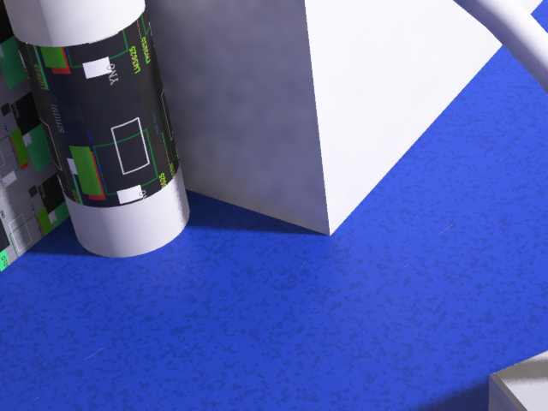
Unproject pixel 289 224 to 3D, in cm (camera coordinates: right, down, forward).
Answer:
(1.0, 1.2, 62.5)

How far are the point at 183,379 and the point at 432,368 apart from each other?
0.13 meters

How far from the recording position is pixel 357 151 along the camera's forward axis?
2.008ft

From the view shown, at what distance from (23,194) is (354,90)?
21.8cm

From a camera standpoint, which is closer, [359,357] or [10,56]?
[359,357]

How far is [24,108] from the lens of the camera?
60.0cm

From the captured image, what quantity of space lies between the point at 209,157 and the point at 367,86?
0.372 feet

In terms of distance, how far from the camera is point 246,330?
553mm

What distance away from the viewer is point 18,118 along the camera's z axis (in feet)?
1.96

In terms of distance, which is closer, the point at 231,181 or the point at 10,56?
the point at 10,56

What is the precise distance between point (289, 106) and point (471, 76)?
22.4 cm

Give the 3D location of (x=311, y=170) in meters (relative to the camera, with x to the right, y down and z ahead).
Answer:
(0.022, -0.021, 0.587)

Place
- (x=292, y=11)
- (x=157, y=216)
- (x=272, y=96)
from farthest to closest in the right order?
(x=157, y=216) > (x=272, y=96) > (x=292, y=11)

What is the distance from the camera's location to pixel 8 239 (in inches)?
24.35

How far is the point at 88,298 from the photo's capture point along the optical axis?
1.941ft

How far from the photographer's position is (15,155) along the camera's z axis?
605 millimetres

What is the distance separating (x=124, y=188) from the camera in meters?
0.59

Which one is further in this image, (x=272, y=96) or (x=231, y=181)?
(x=231, y=181)

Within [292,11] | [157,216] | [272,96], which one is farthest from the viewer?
[157,216]

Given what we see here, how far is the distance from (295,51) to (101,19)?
10.6 cm

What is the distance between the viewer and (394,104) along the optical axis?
25.15 inches

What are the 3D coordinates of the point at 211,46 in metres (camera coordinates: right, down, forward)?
(-0.037, -0.093, 0.576)

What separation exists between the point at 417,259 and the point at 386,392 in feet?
0.35
